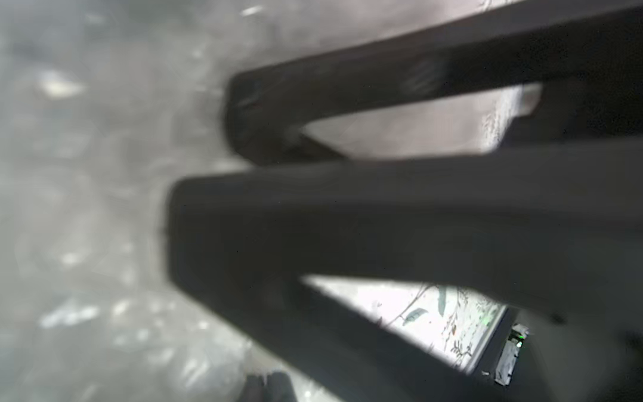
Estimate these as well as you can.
Question: What distance separates point [61, 9] from the camera (cm)? Tell me briefly.
Answer: I'd estimate 5.5 centimetres.

Question: Please report the distance between the lens and point [161, 54]. (in cm) Tell me briefly.
Answer: Roughly 6.9 centimetres.

Question: What depth would a depth sensor at the camera report for point [498, 85] (cm)? Tell me briefly.
Answer: Looks like 7.7 centimetres.

